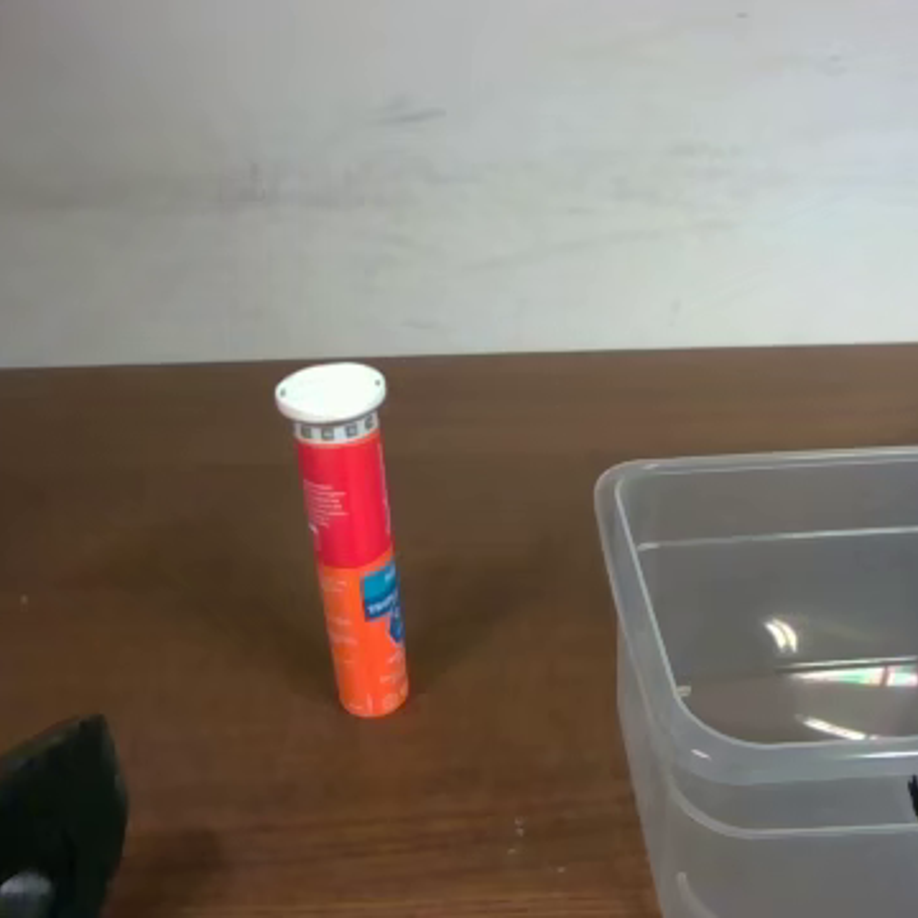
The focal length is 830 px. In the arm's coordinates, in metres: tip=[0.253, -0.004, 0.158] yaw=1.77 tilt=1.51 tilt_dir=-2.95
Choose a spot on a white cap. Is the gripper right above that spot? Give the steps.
White cap: at (327, 393)
Going straight down, the gripper lands: below the image
Error right in the image ≈ -0.063 m
Error up in the image ≈ 0.173 m
Image right, in the arm's axes = (cos(yaw), sin(yaw)) = (cos(1.77), sin(1.77)) = (-0.198, 0.980)
Image up, in the arm's axes = (-sin(yaw), cos(yaw)) = (-0.980, -0.198)
Move = error right × image right + error up × image up = -0.063 × (-0.198, 0.980) + 0.173 × (-0.980, -0.198) = (-0.157, -0.096) m
Target = tip + move = (0.253, -0.004) + (-0.157, -0.096) = (0.096, -0.100) m
Length of the move = √((-0.157)² + (-0.096)²) = 0.184 m
Lined up (within 0.02 m)? 0.184 ≥ 0.02, so no
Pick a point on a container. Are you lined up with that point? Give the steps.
Container: at (865, 585)
Going straight down, the gripper lands: below the image
Error right in the image ≈ 0.132 m
Error up in the image ≈ 0.191 m
Image right, in the arm's axes = (cos(yaw), sin(yaw)) = (cos(1.77), sin(1.77)) = (-0.198, 0.980)
Image up, in the arm's axes = (-sin(yaw), cos(yaw)) = (-0.980, -0.198)
Move = error right × image right + error up × image up = 0.132 × (-0.198, 0.980) + 0.191 × (-0.980, -0.198) = (-0.213, 0.092) m
Target = tip + move = (0.253, -0.004) + (-0.213, 0.092) = (0.040, 0.088) m
Length of the move = √((-0.213)² + 0.092²) = 0.232 m
Lined up (within 0.02 m)? 0.232 ≥ 0.02, so no
